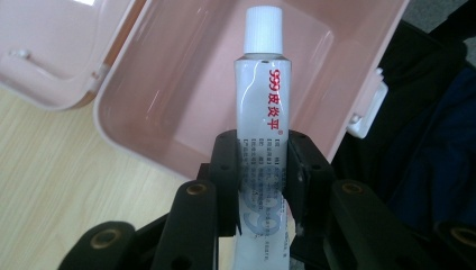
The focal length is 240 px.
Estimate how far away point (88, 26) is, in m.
0.279
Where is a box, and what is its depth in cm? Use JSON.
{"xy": [159, 79], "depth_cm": 26.9}
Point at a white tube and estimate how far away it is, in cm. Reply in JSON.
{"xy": [262, 68], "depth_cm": 9.1}
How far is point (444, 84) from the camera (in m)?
0.352
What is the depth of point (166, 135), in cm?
28.4
